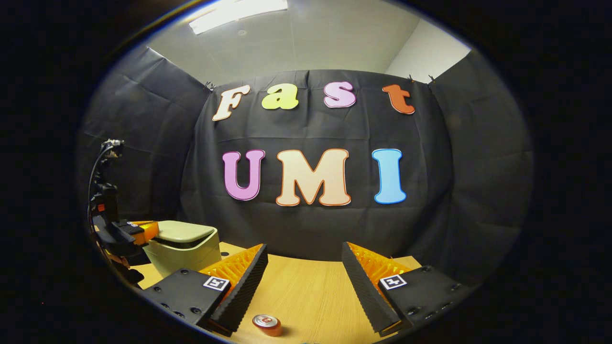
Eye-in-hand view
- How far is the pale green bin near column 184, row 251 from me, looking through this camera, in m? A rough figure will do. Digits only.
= 0.21
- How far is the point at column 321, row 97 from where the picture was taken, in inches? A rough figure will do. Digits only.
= 29
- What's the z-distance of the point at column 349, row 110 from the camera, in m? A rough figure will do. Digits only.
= 0.69
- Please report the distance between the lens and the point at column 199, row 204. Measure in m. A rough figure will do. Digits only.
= 0.79
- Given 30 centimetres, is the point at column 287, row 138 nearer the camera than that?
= no
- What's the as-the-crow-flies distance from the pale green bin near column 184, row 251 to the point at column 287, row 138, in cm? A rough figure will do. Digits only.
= 67
